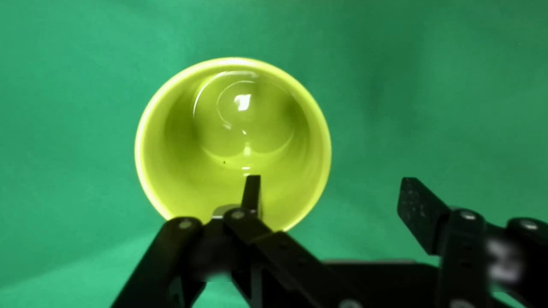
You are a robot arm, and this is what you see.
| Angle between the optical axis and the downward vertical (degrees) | 16 |
